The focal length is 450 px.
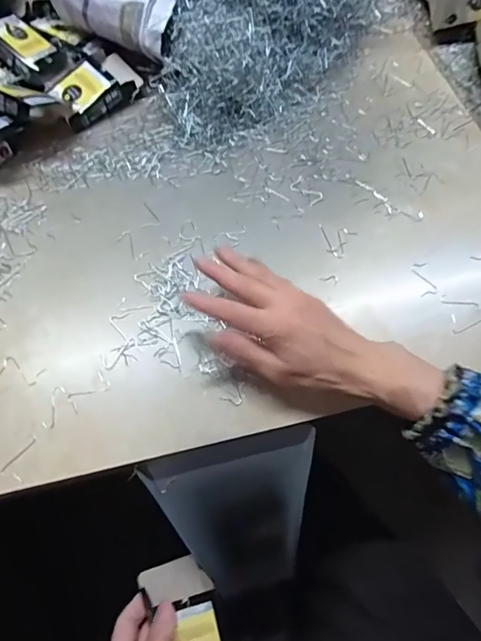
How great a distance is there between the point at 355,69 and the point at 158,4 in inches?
9.54

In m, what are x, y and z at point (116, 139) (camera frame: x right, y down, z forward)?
(-0.138, -0.201, 0.497)

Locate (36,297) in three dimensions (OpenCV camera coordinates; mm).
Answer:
(-189, -22, 410)

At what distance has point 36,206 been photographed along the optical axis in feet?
1.485

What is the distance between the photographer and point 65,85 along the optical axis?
49.6 centimetres

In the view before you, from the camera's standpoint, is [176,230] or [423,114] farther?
[423,114]

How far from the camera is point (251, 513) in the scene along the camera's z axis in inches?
15.50

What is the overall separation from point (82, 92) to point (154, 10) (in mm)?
115

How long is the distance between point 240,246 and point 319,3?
31.1cm

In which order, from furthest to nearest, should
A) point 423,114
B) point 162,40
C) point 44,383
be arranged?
point 423,114 > point 162,40 > point 44,383

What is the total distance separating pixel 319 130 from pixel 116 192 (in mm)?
237

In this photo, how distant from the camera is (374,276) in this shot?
0.433m

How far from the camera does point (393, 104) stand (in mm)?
539

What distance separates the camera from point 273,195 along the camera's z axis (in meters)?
0.470

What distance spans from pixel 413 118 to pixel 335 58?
116 millimetres

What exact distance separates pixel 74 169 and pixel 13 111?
0.255 ft

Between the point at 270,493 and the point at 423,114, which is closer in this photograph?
the point at 270,493

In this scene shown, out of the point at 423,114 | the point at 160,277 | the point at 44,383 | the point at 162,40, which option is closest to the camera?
the point at 44,383

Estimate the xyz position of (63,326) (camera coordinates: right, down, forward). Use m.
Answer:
(-0.159, 0.006, 0.397)

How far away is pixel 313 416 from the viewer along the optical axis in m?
0.369

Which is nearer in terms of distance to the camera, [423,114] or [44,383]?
[44,383]

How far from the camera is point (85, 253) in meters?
0.432

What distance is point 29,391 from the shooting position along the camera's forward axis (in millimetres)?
370
